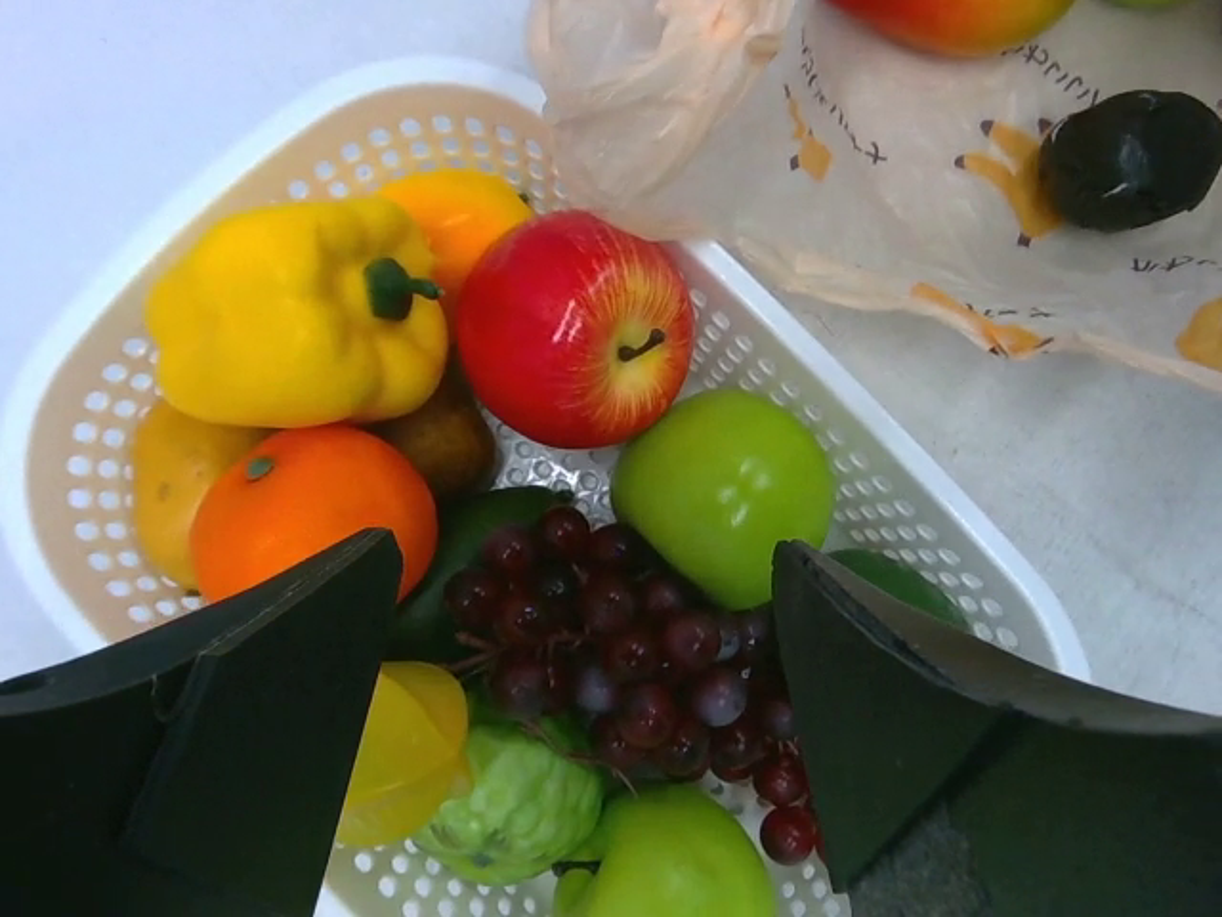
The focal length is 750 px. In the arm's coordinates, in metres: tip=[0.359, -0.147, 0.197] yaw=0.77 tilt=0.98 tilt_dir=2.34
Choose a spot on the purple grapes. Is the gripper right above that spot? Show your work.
Purple grapes: pixel (611, 612)
Spot straight below the gripper: (596, 545)
Gap right in the image ≈ 0.006 m
Gap up in the image ≈ -0.021 m
Image right, in the arm's axes = (cos(yaw), sin(yaw)) = (cos(0.77), sin(0.77)) = (0.718, 0.696)
Image up, in the arm's axes = (-sin(yaw), cos(yaw)) = (-0.696, 0.718)
Move = gap right · image right + gap up · image up = 0.006 · (0.718, 0.696) + (-0.021) · (-0.696, 0.718) = (0.019, -0.011) m
Goal = tip + move = (0.359, -0.147) + (0.019, -0.011) = (0.378, -0.158) m
Length of the move = √(0.019² + (-0.011)²) = 0.022 m
Lined up (within 0.02 m)? 0.022 ≥ 0.02, so no
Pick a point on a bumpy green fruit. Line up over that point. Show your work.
Bumpy green fruit: pixel (508, 803)
Spot straight below the gripper: (596, 545)
Gap right in the image ≈ -0.028 m
Gap up in the image ≈ -0.085 m
Image right, in the arm's axes = (cos(yaw), sin(yaw)) = (cos(0.77), sin(0.77)) = (0.718, 0.696)
Image up, in the arm's axes = (-sin(yaw), cos(yaw)) = (-0.696, 0.718)
Move = gap right · image right + gap up · image up = -0.028 · (0.718, 0.696) + (-0.085) · (-0.696, 0.718) = (0.039, -0.081) m
Goal = tip + move = (0.359, -0.147) + (0.039, -0.081) = (0.398, -0.228) m
Length of the move = √(0.039² + (-0.081)²) = 0.090 m
Lined up already (within 0.02 m)? 0.090 ≥ 0.02, so no
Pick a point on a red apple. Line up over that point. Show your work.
Red apple: pixel (573, 325)
Spot straight below the gripper: (596, 545)
Gap right in the image ≈ -0.007 m
Gap up in the image ≈ 0.066 m
Image right, in the arm's axes = (cos(yaw), sin(yaw)) = (cos(0.77), sin(0.77)) = (0.718, 0.696)
Image up, in the arm's axes = (-sin(yaw), cos(yaw)) = (-0.696, 0.718)
Move = gap right · image right + gap up · image up = -0.007 · (0.718, 0.696) + 0.066 · (-0.696, 0.718) = (-0.051, 0.043) m
Goal = tip + move = (0.359, -0.147) + (-0.051, 0.043) = (0.308, -0.104) m
Length of the move = √((-0.051)² + 0.043²) = 0.067 m
Lined up already (within 0.02 m)? 0.067 ≥ 0.02, so no
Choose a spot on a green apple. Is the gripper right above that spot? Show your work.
Green apple: pixel (722, 488)
Spot straight below the gripper: (596, 545)
Gap right in the image ≈ 0.042 m
Gap up in the image ≈ 0.020 m
Image right, in the arm's axes = (cos(yaw), sin(yaw)) = (cos(0.77), sin(0.77)) = (0.718, 0.696)
Image up, in the arm's axes = (-sin(yaw), cos(yaw)) = (-0.696, 0.718)
Move = gap right · image right + gap up · image up = 0.042 · (0.718, 0.696) + 0.020 · (-0.696, 0.718) = (0.016, 0.044) m
Goal = tip + move = (0.359, -0.147) + (0.016, 0.044) = (0.375, -0.103) m
Length of the move = √(0.016² + 0.044²) = 0.047 m
Lined up (within 0.02 m)? 0.047 ≥ 0.02, so no
